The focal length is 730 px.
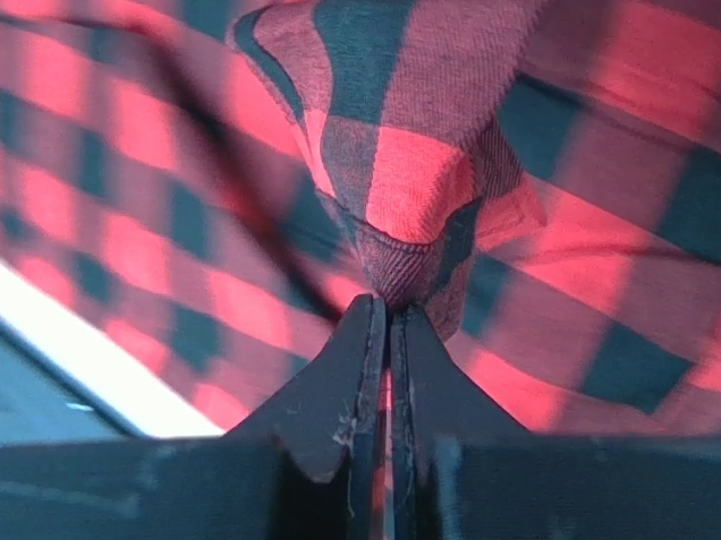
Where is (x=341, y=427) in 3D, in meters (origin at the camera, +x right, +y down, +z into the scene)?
(-0.002, 0.018, 0.084)

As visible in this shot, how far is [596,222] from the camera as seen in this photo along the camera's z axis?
0.28 metres

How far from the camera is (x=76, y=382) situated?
0.53 metres

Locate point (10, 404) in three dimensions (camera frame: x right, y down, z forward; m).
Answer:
(-0.267, 0.103, 0.579)

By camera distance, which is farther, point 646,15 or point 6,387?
point 6,387

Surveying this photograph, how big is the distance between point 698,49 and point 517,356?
5.62 inches

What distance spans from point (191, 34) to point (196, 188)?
0.07 metres

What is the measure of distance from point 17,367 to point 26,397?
1.00 inches

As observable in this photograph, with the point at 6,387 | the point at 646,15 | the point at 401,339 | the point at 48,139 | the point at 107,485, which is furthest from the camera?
the point at 6,387

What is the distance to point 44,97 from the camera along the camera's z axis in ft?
1.37

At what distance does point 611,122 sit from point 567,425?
0.435ft

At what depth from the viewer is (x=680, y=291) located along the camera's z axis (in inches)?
10.69

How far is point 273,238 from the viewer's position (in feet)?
1.16

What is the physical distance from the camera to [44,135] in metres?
0.43

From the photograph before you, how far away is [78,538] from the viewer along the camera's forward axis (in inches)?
1.29

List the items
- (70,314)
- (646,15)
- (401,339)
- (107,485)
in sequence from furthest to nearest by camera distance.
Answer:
(70,314), (646,15), (401,339), (107,485)

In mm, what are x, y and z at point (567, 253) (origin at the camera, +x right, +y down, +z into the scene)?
(82, -7, 285)

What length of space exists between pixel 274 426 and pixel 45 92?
0.39 meters

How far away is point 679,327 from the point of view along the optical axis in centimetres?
27.1

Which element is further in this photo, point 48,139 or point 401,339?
point 48,139

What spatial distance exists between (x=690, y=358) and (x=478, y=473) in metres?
0.27

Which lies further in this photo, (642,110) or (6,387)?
(6,387)

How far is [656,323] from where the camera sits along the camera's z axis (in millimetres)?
275
